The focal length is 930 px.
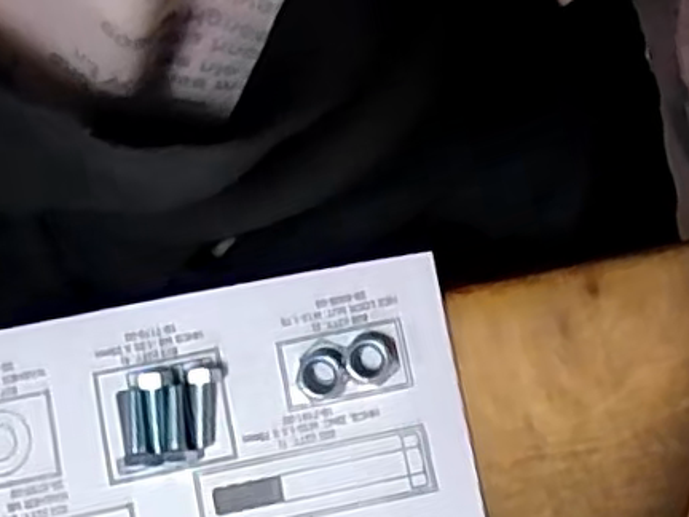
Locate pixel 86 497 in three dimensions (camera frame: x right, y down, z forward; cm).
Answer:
(-9.8, 9.0, 35.5)

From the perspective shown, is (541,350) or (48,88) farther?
(541,350)

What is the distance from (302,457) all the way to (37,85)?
0.174 m

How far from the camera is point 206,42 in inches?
9.77

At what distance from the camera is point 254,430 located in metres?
0.359

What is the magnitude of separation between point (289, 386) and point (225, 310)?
1.54 inches

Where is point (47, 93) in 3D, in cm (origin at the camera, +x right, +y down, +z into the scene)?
(-8.1, -4.5, 25.6)

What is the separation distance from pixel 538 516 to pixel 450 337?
76 millimetres

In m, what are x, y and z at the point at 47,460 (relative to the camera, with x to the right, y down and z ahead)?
(-0.113, 0.077, 0.358)

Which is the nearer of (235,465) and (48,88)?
(48,88)

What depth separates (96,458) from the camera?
358 mm

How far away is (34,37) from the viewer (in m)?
0.242

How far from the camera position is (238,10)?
238 millimetres

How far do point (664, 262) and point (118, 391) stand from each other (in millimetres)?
222

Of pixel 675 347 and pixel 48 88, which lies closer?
pixel 48 88

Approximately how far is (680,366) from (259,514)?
0.174 metres

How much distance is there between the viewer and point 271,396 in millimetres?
361

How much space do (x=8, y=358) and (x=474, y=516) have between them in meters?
0.190

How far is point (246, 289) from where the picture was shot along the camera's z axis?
369 mm

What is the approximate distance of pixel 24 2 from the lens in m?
0.235

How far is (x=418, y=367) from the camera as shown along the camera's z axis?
362 mm
